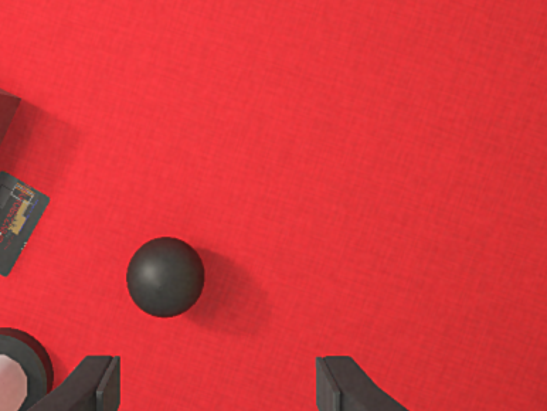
depth from camera for the ball located at 165,277
Answer in a sentence. From the lens, the ball located at 165,277 is about 37.9 cm away.
Please estimate how far point 546,58 lies from point 125,241. Answer in a sentence. Taking depth into account, point 546,58 and point 125,241 are 41.1 cm apart.
Along the viewing direction, how far away is point 525,183? Answer in a sentence. Looking through the camera, point 525,183 is about 46.8 cm away.
the depth at the card located at 3,223? Answer in a sentence. The camera's distance to the card located at 3,223 comes out to 42.2 cm.
What is the direct line distance between the card located at 3,223 and the ball located at 165,277? Answer in a sentence. The straight-line distance between the card located at 3,223 and the ball located at 165,277 is 17.4 cm.
Guess how far point 125,241 is from the lens. Answer in a sentence. The camera sees point 125,241 at a depth of 43.7 cm.
Estimate depth: point 356,189. Answer in a sentence. The camera's distance to point 356,189 comes out to 45.3 cm.
How far is point 99,63 from me, looking through this camera? Answer in a sentence. Point 99,63 is at a depth of 41.3 cm.
